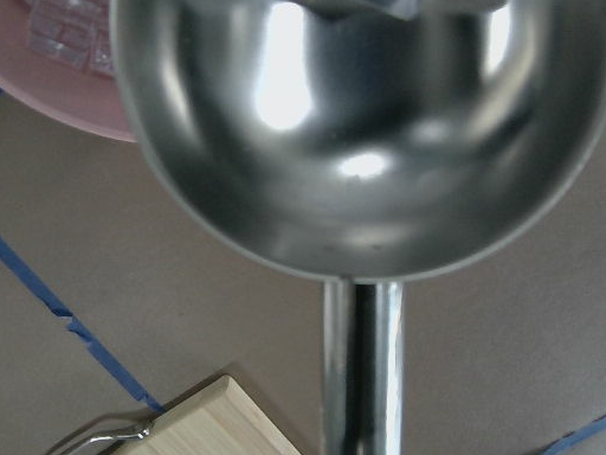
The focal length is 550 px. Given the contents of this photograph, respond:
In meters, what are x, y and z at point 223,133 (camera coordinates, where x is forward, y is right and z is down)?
(0.131, -0.019, -0.023)

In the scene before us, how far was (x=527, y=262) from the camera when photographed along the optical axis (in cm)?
33.2

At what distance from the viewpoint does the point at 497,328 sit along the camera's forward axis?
1.141 feet

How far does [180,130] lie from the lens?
12.9 centimetres

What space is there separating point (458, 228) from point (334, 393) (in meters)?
0.047

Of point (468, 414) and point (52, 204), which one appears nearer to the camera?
point (52, 204)

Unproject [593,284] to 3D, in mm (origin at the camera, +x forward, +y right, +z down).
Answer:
(338, 180, 36)

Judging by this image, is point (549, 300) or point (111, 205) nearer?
point (111, 205)

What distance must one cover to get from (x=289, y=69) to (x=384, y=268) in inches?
2.23

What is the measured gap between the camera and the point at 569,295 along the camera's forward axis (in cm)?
34.0

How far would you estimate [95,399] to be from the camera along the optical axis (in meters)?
0.363

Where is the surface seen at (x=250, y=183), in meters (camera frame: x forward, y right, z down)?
(0.129, -0.012, -0.010)

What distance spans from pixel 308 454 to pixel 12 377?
202 mm

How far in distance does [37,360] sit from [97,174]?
13.3 centimetres

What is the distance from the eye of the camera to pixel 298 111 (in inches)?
5.34

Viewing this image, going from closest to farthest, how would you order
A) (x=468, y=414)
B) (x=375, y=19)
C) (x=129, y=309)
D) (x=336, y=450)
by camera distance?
(x=336, y=450), (x=375, y=19), (x=129, y=309), (x=468, y=414)

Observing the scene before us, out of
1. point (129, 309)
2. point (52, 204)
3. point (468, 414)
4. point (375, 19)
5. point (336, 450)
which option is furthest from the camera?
point (468, 414)

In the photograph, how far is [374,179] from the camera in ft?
0.430

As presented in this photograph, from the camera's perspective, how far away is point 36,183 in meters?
0.311

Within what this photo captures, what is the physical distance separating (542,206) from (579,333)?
10.33 inches

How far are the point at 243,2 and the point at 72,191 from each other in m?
0.215

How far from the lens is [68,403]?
36.3 centimetres

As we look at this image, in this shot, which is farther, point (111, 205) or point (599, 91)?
point (111, 205)
